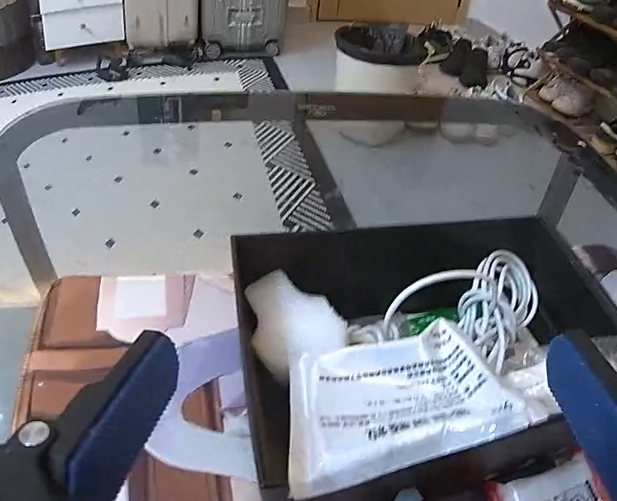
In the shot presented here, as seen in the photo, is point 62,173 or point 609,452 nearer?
point 609,452

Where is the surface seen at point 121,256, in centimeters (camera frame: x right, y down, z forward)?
(-12.9, 0.6, 30.2)

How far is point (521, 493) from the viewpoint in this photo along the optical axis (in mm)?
173

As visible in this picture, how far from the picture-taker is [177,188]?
0.368 m

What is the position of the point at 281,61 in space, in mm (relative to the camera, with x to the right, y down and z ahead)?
(-117, -737, 1712)

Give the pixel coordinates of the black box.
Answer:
(257, 258)

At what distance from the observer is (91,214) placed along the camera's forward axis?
0.331 metres

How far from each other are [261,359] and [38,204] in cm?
25.5

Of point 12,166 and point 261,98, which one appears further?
point 261,98

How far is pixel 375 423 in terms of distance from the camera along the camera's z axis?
142mm

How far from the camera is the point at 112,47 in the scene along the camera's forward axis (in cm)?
162.1

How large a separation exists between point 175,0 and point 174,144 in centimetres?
142.2

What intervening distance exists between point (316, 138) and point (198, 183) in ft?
0.453

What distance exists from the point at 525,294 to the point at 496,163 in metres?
0.261

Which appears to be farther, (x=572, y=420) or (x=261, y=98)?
(x=261, y=98)

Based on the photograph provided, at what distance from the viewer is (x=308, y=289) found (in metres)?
0.236

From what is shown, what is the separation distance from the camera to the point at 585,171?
0.457 m

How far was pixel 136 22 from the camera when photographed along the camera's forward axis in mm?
1531

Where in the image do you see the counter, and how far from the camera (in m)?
(103,192), 0.355 m
